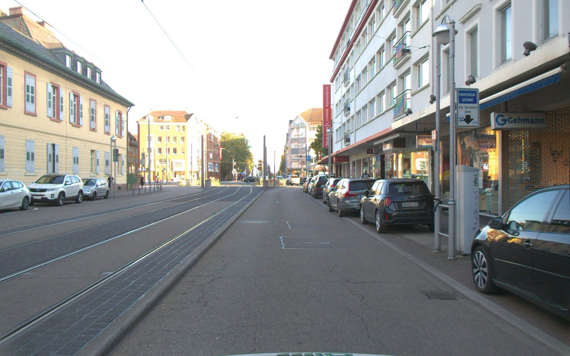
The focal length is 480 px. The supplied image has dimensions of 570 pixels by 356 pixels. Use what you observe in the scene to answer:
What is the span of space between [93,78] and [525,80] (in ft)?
140

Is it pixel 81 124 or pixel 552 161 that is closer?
pixel 552 161

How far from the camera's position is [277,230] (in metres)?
13.8

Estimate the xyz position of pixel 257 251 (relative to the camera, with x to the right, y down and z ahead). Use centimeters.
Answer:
(-66, 150, 988)

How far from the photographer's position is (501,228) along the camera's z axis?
586 cm

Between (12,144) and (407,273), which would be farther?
(12,144)

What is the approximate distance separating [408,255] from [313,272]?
2.53 m

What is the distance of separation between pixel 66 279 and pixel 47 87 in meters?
31.1

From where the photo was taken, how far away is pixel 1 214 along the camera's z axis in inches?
847

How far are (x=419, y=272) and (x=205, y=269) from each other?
3547 mm

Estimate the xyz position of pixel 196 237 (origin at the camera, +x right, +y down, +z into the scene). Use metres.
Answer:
(-2.23, 1.42, 11.51)

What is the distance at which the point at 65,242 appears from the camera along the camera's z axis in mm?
10807

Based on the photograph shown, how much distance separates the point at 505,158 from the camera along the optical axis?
46.7ft

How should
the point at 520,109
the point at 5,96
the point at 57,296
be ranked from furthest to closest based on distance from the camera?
1. the point at 5,96
2. the point at 520,109
3. the point at 57,296

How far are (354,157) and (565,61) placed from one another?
34.3 meters

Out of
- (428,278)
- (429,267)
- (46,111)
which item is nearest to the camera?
(428,278)

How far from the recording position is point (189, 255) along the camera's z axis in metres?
8.92

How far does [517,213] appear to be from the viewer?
6082 millimetres

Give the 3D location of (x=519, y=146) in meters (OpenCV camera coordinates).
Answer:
(6.39, -0.75, 13.32)

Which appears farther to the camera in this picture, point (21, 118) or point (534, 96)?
point (21, 118)

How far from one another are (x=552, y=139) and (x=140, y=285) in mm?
10156

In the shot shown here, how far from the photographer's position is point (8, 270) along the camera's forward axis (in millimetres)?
7585

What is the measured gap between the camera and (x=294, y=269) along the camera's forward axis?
8112mm
